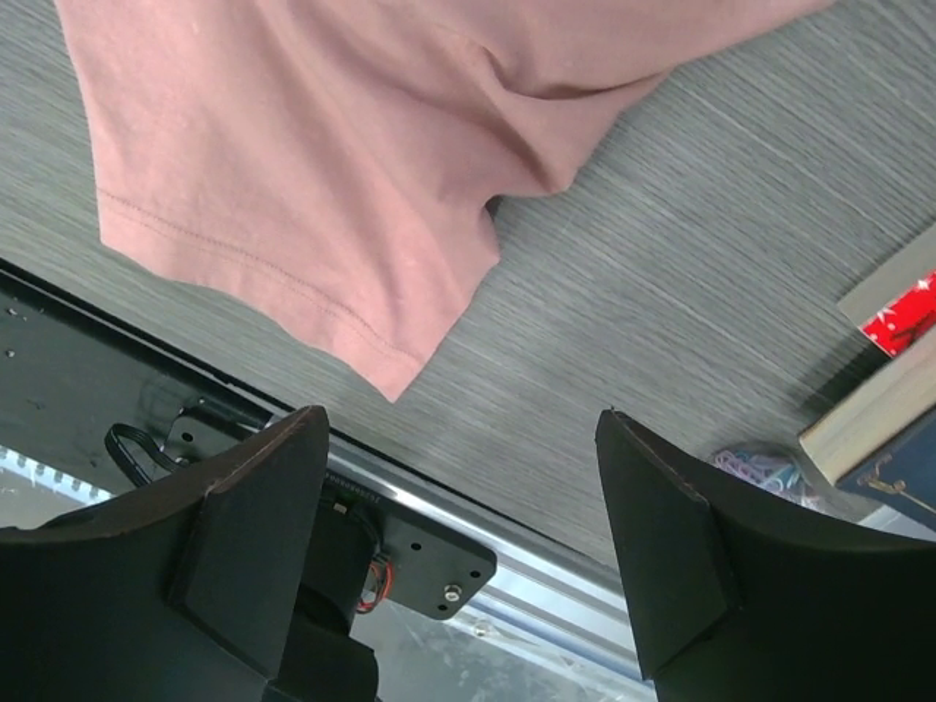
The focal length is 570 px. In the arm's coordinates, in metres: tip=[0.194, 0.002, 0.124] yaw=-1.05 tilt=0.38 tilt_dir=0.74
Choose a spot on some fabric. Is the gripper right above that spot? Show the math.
Fabric: at (303, 157)
Spot straight below the gripper: (484, 279)
Error right in the image ~ -0.074 m
Error up in the image ~ 0.045 m
Image right, in the arm's axes = (cos(yaw), sin(yaw)) = (cos(-1.05), sin(-1.05)) = (0.498, -0.867)
Image up, in the arm's axes = (-sin(yaw), cos(yaw)) = (0.867, 0.498)
Move = error right * image right + error up * image up = -0.074 * (0.498, -0.867) + 0.045 * (0.867, 0.498) = (0.002, 0.087) m
Target = tip + move = (0.194, 0.002) + (0.002, 0.087) = (0.196, 0.089) m
Distance to move = sqrt(0.002**2 + 0.087**2) = 0.087 m
Lined up (within 0.02 m)? 0.087 >= 0.02, so no
